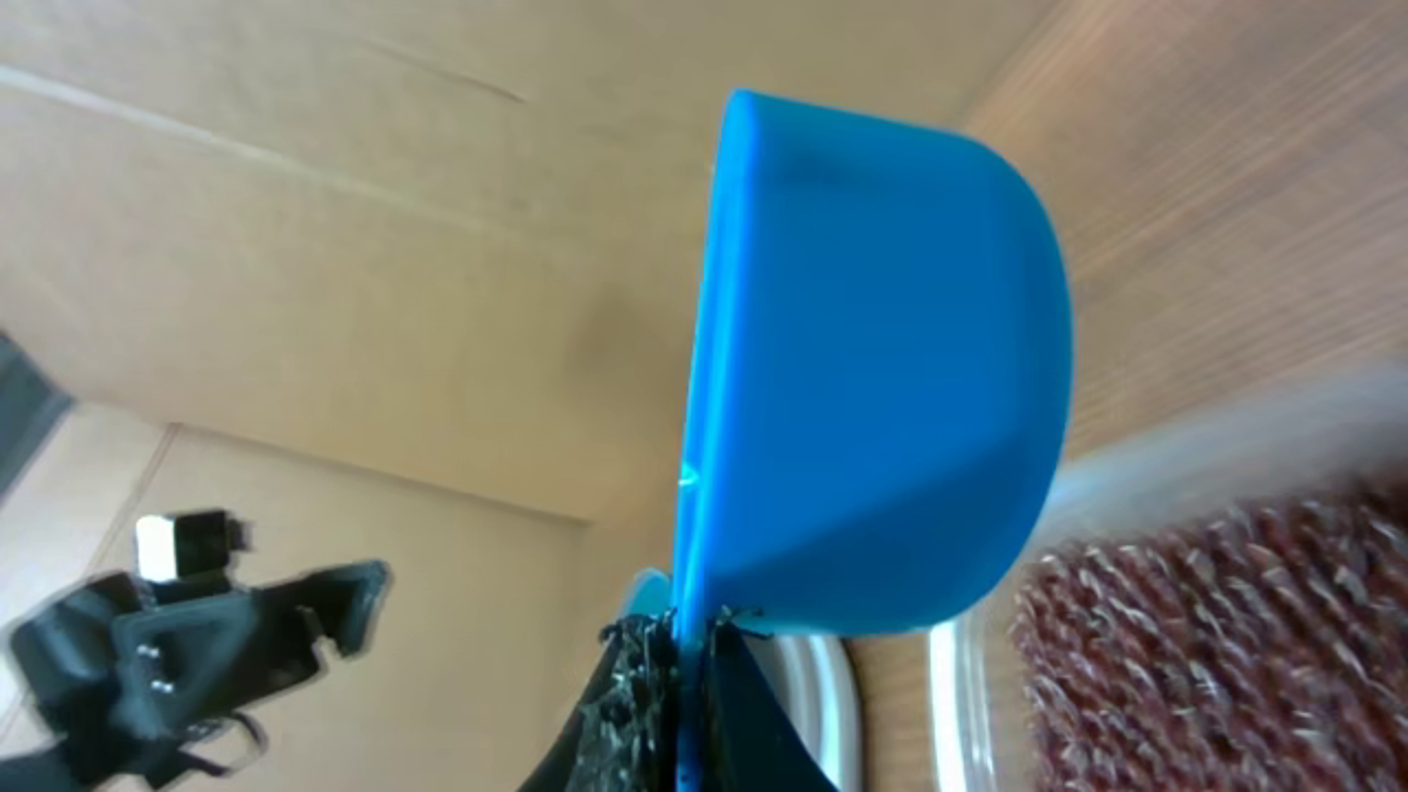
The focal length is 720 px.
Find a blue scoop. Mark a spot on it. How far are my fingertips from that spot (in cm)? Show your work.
Where the fingertips would meet: at (696, 655), depth ~ 9.5 cm
Blue scoop: at (883, 375), depth ~ 7.8 cm
Ahead = object depth - fingertip depth = 7.8 - 9.5 = -1.7 cm
Right of the fingertips ~ 2.1 cm
Down from the fingertips ~ -3.7 cm
Distance = sqrt(ahead**2 + right**2 + down**2) = sqrt((-1.7)**2 + 2.1**2 + (-3.7)**2) = 4.6 cm
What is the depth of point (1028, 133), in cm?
36.0
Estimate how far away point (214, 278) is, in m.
0.679
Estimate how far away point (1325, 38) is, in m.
0.233
